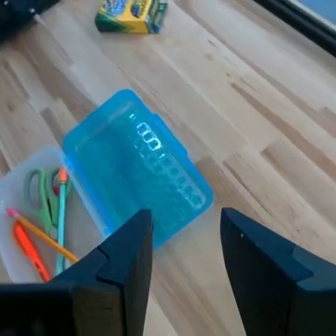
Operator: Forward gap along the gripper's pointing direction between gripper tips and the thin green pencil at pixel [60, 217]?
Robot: About 27.3 centimetres.
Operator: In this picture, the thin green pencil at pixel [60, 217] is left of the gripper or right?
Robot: Left.
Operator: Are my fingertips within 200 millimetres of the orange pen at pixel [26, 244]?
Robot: No.
